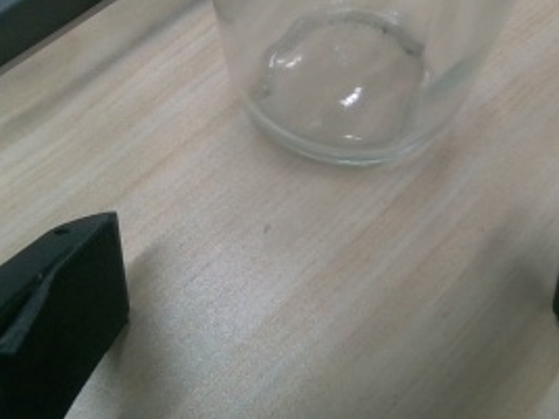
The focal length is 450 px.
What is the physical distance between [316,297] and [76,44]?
9.8 cm

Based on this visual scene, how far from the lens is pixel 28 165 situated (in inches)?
4.45

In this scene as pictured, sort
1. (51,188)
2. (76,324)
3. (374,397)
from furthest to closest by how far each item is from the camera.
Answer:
1. (51,188)
2. (374,397)
3. (76,324)

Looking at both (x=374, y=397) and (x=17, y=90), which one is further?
(x=17, y=90)

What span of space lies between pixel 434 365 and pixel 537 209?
0.045 meters

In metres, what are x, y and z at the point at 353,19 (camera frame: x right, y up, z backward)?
(0.017, 0.044, -0.102)

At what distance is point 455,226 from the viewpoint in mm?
104

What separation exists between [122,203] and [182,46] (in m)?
0.049

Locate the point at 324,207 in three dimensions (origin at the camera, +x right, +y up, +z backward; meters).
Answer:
(0.011, 0.001, -0.107)

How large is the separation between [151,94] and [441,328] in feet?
0.302

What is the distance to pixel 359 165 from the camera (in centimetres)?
11.1

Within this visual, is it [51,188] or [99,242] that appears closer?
[99,242]

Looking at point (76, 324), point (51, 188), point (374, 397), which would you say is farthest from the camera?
point (51, 188)

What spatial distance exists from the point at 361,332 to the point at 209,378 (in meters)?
0.033

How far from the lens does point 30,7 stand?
11.9cm

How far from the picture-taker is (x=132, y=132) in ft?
0.381

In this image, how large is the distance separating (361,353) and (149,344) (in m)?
0.044

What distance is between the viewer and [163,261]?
103 mm

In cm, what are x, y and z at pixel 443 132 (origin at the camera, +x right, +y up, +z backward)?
(4.2, 2.0, -11.4)

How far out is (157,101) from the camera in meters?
0.120

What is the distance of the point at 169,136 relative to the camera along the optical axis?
4.55 inches

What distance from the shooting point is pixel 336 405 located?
0.090 metres

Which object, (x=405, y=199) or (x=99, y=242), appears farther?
(x=405, y=199)
